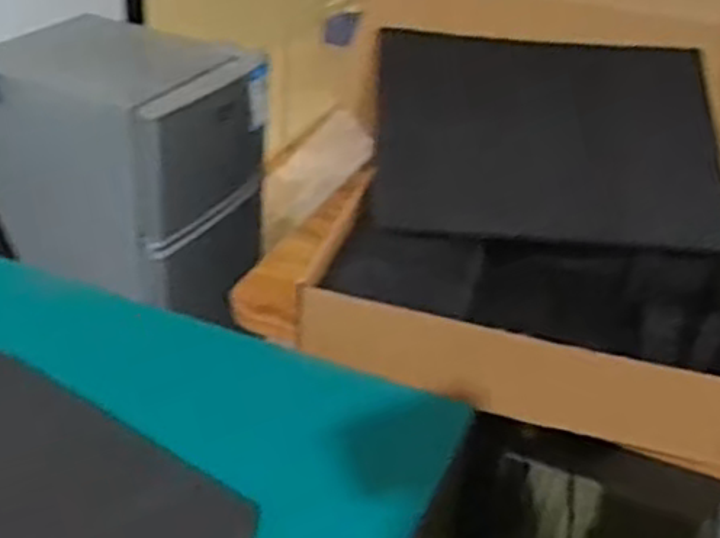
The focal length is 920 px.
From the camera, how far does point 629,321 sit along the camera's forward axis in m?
0.818

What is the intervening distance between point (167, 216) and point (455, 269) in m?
0.640

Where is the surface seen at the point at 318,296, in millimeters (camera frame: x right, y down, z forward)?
(-33, 23, 745)

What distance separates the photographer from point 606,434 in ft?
2.369

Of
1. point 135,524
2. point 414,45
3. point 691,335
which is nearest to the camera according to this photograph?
point 135,524

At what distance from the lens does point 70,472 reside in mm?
557

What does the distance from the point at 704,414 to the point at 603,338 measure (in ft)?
0.476

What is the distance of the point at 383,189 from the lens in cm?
94.9

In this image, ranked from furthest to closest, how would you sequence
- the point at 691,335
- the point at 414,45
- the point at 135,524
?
the point at 414,45 → the point at 691,335 → the point at 135,524

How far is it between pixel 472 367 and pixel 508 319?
0.146m

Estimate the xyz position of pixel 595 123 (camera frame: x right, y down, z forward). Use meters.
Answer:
(0.222, -0.136, 0.876)

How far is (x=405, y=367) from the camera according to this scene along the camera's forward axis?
75.0 cm

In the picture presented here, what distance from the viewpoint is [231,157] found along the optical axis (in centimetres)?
144.3

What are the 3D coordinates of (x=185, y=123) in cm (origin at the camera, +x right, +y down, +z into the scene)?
(-25.0, -20.6, 132.4)

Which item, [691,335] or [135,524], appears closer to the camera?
[135,524]

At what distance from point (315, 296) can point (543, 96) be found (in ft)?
1.047

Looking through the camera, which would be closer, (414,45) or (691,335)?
(691,335)

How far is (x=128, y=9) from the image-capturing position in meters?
1.893

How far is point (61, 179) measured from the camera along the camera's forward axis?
143.9cm

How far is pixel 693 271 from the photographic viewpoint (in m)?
0.787

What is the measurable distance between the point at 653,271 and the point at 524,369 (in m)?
0.176

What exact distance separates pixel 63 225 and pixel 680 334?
39.88 inches
